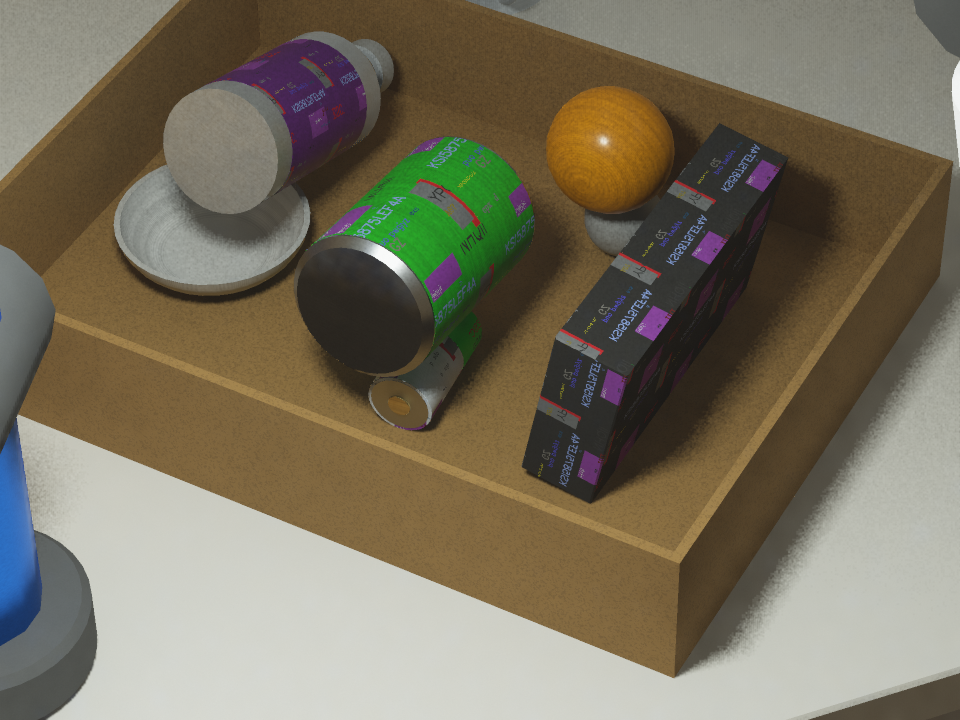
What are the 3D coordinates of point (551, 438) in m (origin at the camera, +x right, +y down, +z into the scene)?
(0.033, 0.036, 1.508)

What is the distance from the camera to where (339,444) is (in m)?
1.465

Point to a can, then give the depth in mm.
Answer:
(414, 256), 1485 mm

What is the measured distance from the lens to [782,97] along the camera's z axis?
1742 mm

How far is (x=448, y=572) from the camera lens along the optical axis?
1.485m

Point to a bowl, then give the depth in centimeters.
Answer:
(206, 238), 165.5 centimeters

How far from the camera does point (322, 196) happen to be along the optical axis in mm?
1684

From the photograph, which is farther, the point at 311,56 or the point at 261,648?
the point at 311,56

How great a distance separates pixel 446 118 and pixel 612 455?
0.284 metres

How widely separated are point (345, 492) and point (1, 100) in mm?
381

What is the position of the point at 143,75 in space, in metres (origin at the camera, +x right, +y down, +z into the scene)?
(-0.171, -0.145, 1.667)

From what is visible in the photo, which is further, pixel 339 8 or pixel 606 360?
pixel 339 8

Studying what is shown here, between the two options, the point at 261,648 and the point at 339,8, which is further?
the point at 339,8

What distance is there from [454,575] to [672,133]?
0.298 meters

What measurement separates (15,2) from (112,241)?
0.701ft

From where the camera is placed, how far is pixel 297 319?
1617mm

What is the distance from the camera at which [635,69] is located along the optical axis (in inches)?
64.85

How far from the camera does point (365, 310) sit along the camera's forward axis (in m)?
1.499

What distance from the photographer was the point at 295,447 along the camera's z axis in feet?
4.863
